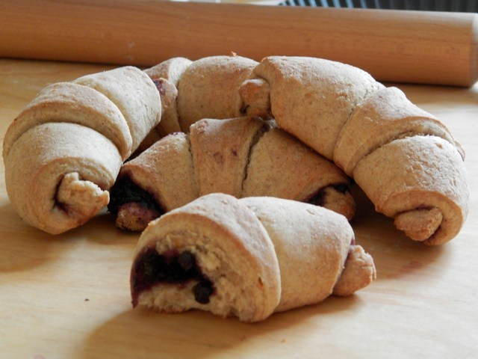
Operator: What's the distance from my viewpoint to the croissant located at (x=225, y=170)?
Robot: The camera is 52 centimeters from the croissant located at (x=225, y=170).
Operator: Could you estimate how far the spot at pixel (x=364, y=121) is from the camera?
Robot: 51 centimeters, roughly.
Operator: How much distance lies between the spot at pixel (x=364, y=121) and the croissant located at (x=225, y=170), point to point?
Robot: My estimate is 6 centimeters.
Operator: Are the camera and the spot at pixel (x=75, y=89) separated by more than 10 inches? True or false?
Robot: true
